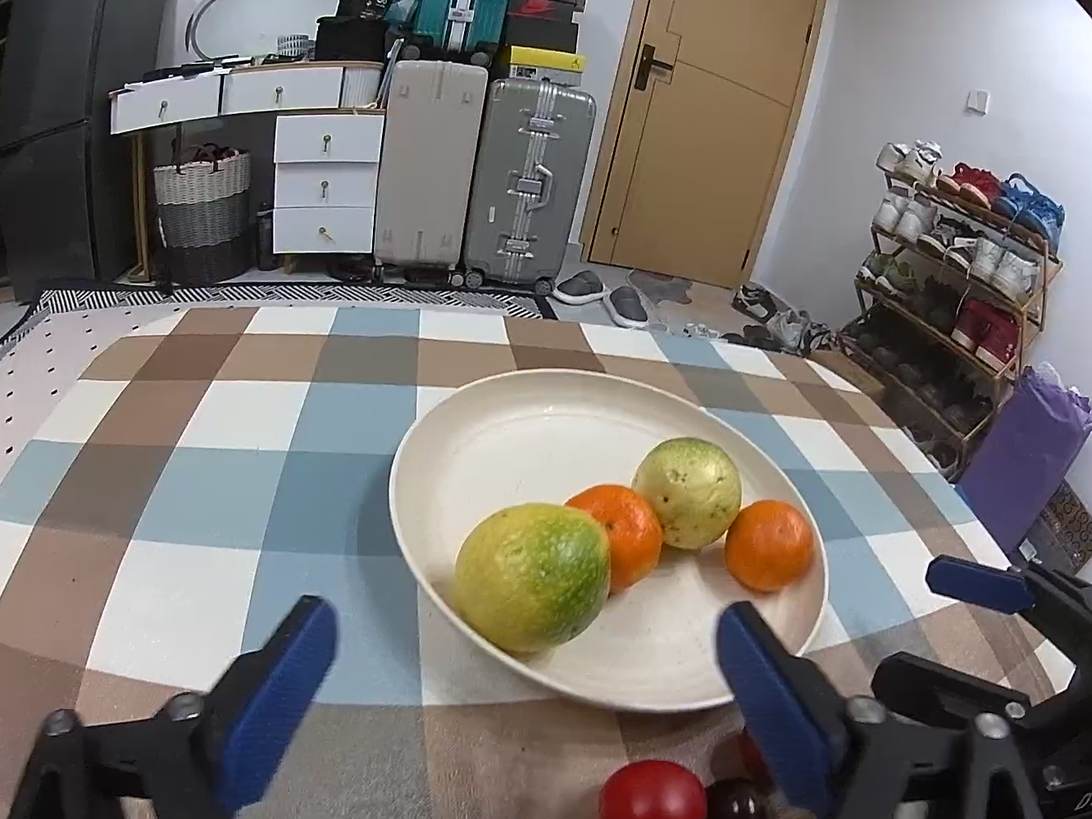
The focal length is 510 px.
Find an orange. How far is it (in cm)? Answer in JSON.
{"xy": [632, 526], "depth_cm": 18.2}
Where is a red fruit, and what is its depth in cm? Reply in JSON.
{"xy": [651, 803], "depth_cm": 11.1}
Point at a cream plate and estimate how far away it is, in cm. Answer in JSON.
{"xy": [532, 434], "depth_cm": 26.5}
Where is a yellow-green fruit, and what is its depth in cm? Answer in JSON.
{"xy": [687, 478], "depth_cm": 19.4}
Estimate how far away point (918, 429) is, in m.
1.236
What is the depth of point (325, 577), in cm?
18.2
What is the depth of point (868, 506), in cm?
28.8
